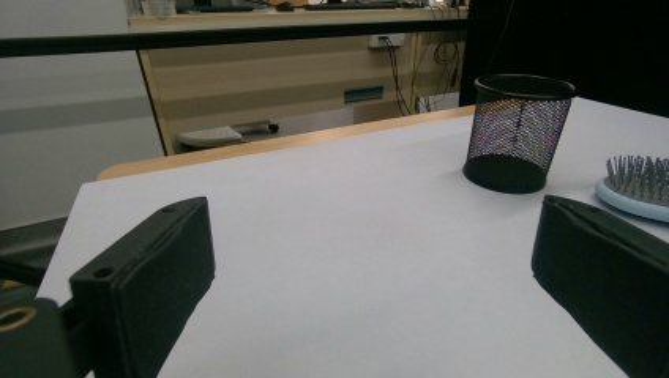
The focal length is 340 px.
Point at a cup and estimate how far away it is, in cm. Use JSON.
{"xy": [523, 101], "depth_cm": 29.3}
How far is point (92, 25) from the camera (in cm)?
107.7
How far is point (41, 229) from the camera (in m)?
1.279
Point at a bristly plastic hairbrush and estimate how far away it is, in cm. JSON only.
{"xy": [633, 189], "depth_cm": 30.6}
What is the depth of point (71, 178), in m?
1.251
